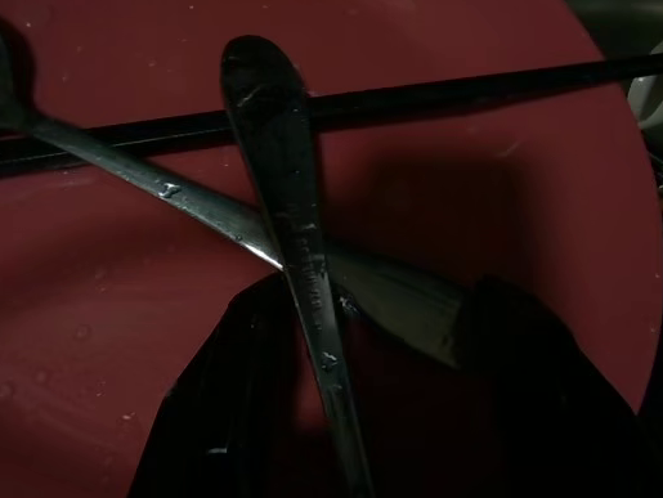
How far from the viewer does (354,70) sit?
127mm

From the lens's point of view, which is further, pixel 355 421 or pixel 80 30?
pixel 80 30

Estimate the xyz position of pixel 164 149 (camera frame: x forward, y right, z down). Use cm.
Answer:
(10.9, -3.6, -2.1)

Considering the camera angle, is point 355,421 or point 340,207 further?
point 340,207

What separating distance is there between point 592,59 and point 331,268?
3.54 inches

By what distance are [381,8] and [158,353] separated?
10.2 cm

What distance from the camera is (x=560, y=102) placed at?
0.129 metres

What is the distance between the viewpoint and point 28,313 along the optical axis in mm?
102

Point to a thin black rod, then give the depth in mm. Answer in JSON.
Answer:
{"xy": [446, 92], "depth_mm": 122}

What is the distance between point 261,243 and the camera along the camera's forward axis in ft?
0.340

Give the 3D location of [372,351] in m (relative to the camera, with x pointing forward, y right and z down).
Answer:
(0.104, 0.008, 0.021)

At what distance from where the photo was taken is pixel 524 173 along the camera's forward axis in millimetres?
125

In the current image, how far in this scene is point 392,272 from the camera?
0.355ft

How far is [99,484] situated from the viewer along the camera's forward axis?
93 mm

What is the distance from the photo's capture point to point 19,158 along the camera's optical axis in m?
0.103

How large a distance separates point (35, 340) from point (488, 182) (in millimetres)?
106

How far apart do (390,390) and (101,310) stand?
60 mm
